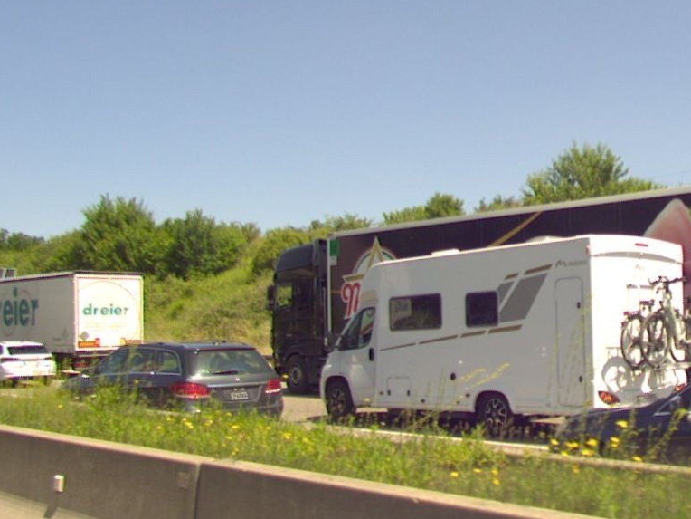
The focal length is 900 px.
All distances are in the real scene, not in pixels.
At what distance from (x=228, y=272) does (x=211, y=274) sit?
3.75 feet

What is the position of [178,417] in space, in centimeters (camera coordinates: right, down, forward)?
(-136, 130, 801)

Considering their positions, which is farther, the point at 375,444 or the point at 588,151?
the point at 588,151

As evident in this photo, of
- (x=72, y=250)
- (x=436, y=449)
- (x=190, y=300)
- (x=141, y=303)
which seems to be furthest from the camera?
(x=72, y=250)

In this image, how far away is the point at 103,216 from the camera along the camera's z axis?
7522cm

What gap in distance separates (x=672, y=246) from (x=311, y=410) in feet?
25.1

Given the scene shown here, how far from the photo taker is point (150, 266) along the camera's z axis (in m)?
66.7

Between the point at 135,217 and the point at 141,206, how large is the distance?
139cm

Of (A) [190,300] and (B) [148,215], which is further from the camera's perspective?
(B) [148,215]

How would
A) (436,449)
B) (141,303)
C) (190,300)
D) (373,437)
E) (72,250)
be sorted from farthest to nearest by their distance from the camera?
(72,250) > (190,300) > (141,303) > (373,437) > (436,449)

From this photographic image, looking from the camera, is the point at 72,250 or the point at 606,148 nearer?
the point at 606,148

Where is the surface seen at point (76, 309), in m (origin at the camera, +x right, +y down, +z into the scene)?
(-9.48, 1.82, 35.49)

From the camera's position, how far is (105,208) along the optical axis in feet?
243

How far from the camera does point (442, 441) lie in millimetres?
12833

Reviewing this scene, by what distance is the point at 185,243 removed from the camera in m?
62.8

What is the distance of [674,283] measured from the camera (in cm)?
1243

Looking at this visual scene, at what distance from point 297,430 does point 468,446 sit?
4051 mm

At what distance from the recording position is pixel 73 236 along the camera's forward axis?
83059mm

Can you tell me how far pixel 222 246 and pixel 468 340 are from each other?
50.4m

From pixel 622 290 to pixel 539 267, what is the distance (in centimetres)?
126

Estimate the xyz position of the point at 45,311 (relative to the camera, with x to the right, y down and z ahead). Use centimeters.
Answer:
(-1124, 201, 3797)

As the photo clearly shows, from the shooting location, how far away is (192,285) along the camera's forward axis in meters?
60.0

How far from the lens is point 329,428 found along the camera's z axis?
15.4 m
